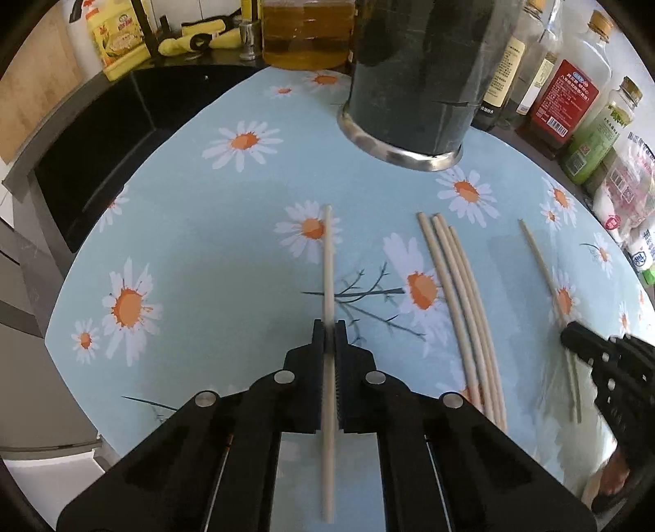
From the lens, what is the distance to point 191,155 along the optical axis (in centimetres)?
17.4

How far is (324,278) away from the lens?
141 millimetres

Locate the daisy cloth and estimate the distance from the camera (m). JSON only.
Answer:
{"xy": [196, 245], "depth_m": 0.144}

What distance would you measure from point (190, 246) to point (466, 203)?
200 mm

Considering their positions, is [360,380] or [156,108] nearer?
[360,380]

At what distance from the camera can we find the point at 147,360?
0.115m

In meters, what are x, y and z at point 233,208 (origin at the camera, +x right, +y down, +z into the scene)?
(-0.061, -0.038, 0.155)

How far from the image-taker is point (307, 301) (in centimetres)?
13.5

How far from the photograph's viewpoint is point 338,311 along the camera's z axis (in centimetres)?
13.4

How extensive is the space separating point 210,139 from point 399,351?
21.6cm

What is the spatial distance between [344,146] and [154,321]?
0.605 ft

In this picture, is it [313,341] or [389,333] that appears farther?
[389,333]

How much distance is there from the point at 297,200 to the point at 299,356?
0.338ft

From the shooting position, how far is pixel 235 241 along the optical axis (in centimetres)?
14.7

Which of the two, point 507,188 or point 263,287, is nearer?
point 263,287

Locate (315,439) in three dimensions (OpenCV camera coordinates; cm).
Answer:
(-0.6, 8.9, 10.7)

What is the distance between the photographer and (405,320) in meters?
0.134

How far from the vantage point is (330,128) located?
0.192 m
